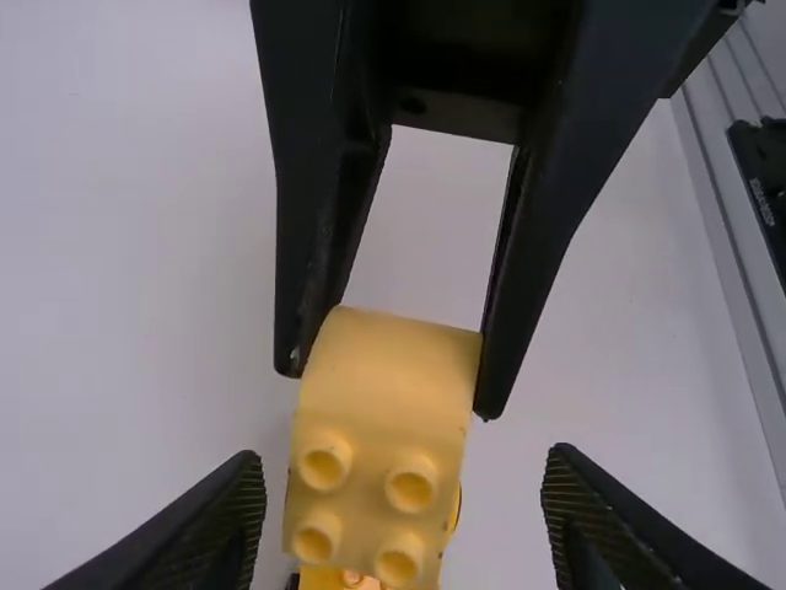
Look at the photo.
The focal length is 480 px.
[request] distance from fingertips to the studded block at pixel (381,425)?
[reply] 1.9 cm.
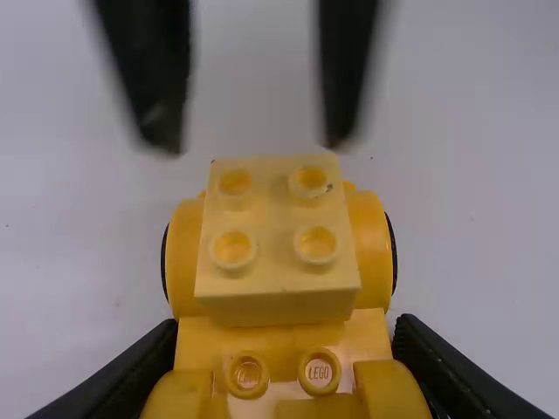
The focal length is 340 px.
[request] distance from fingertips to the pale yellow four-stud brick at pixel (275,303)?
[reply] 3.1 cm.
